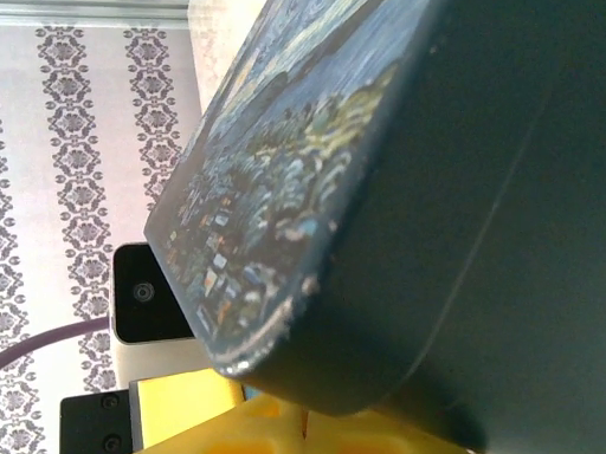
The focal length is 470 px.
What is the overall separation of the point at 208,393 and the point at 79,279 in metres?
0.706

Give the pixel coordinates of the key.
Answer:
(303, 417)

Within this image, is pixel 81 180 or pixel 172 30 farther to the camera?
pixel 172 30

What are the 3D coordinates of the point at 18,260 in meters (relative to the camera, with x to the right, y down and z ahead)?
(-0.437, 0.052, 0.708)

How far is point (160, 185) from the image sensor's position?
2.596 feet

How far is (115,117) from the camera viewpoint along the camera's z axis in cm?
77.5

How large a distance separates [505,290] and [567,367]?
18 millimetres

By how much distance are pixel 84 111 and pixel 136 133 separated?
0.086 metres

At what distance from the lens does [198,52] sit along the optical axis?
2.394ft

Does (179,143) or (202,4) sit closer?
(202,4)

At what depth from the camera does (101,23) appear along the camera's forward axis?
0.773 m

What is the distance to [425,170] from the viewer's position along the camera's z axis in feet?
0.174

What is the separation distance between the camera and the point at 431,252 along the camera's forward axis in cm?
5.5

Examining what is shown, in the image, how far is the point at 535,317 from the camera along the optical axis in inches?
2.45

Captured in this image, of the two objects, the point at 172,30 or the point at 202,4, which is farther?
the point at 172,30

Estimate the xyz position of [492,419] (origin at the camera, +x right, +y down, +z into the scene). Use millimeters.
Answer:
(27, 28, 66)

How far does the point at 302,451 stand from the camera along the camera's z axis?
66 millimetres

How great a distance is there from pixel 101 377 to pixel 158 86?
19.38 inches
